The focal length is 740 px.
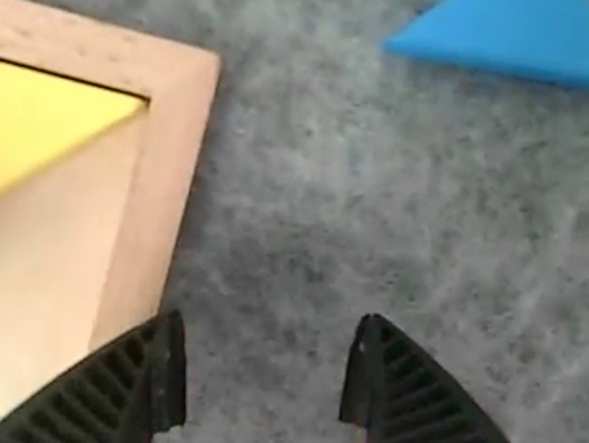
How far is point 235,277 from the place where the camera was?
0.452 ft

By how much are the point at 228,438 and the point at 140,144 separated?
0.058 metres

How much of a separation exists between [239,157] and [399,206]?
1.24 inches

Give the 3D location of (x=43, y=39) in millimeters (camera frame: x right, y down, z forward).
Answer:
(-42, -30, 120)

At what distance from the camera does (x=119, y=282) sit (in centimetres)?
12.6

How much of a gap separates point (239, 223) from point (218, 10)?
3.9 cm

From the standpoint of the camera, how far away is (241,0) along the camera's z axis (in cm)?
13.5

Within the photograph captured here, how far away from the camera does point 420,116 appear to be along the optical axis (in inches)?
5.59

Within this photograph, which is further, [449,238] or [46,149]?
[449,238]

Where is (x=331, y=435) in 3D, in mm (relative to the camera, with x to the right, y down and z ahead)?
(7, 41, 143)

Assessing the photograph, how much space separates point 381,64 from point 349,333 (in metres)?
0.051

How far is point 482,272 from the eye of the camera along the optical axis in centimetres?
14.6

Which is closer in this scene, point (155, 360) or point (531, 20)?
point (155, 360)

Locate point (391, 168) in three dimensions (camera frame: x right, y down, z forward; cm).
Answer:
(1.8, -1.0, 14.1)

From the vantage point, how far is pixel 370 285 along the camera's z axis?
0.466ft

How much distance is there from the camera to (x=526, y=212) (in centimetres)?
14.6

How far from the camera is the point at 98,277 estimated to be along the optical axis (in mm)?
131

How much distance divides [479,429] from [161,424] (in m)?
0.045

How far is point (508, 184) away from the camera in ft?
0.477

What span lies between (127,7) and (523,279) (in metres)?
0.090
